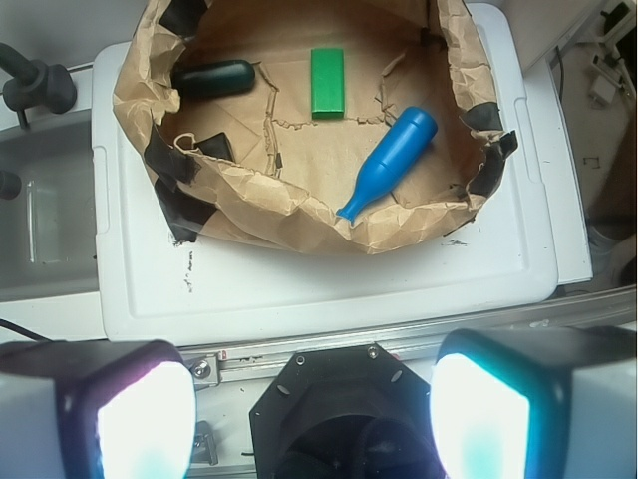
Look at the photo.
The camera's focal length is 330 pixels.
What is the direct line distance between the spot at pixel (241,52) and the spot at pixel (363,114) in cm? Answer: 13.1
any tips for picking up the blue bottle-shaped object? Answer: Grip it around the wide body rather than the thin neck, and lift it clear of the paper rim.
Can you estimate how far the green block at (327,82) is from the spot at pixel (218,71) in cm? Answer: 9.9
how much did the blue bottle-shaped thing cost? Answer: can't tell from the photo
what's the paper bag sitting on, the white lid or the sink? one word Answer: lid
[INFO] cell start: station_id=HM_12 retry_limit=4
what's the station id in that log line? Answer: HM_12
